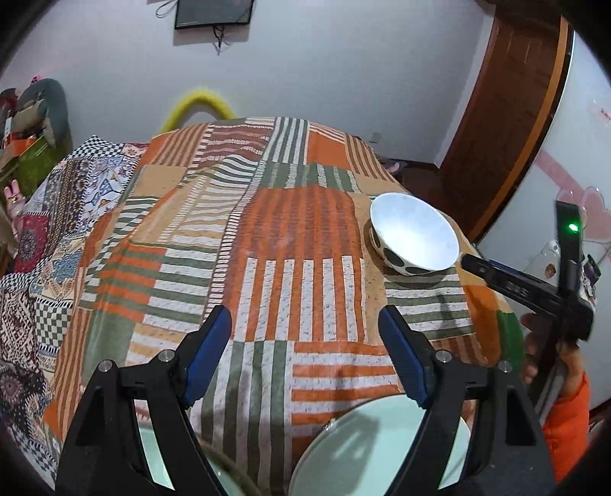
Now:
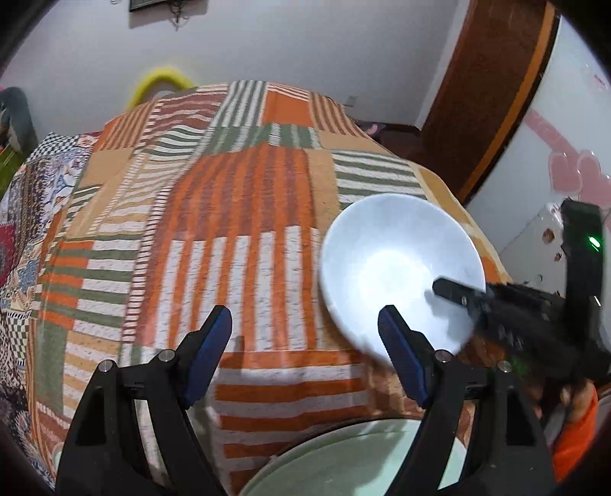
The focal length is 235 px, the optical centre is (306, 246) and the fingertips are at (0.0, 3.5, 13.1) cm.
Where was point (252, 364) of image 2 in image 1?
[321, 349]
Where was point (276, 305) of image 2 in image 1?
[338, 309]
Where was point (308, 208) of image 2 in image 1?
[357, 243]
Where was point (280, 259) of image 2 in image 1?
[339, 278]
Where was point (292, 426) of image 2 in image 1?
[346, 396]
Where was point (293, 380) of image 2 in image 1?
[349, 362]
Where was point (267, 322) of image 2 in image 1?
[332, 321]
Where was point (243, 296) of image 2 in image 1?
[312, 303]
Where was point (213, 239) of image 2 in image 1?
[283, 260]
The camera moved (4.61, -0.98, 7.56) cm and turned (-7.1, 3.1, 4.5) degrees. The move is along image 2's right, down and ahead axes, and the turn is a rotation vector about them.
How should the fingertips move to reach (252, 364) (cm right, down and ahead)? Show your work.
Match in image 1: (321, 349)
Lens distortion: too large to triangulate
Depth by eye ≈ 14.6 cm
Right of the camera ≈ -3.8 cm
Down from the camera ≈ 8.2 cm
Offset = (right, down, depth) - fingertips = (-3.8, 8.2, 14.6) - (0.0, 3.5, 13.1) = (-3.8, 4.7, 1.5) cm
Is that point where the fingertips would close? no
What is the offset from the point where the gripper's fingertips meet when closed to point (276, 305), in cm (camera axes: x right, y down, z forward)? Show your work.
Match in image 1: (338, 309)
Lens distortion: small
Corrected for the turn = (338, 309) rotated by (7.1, -3.1, -4.5) degrees = (328, 276)
Parallax in x = 328 - 276 = 52 px
Pixels from centre = 328 - 306 = 22 px
Depth = (focal length · move right - pixels from centre · move ahead) / parallax = (235 · 4.61 - 22 · 7.56) / 52 = (1083.35 - 166.32) / 52 = 917.03 / 52 = 17.6 cm
Right of the camera = (x - centre x) · depth / focal length = (276 - 306) · 17.6 / 235 = -2.2 cm
Down from the camera = (y - centre y) · depth / focal length = (305 - 246) · 17.6 / 235 = 4.4 cm
Offset = (right, down, depth) - fingertips = (-2.2, 4.4, 17.6) - (0.0, 3.5, 13.1) = (-2.2, 0.9, 4.5) cm
Is that point where the fingertips would close? no
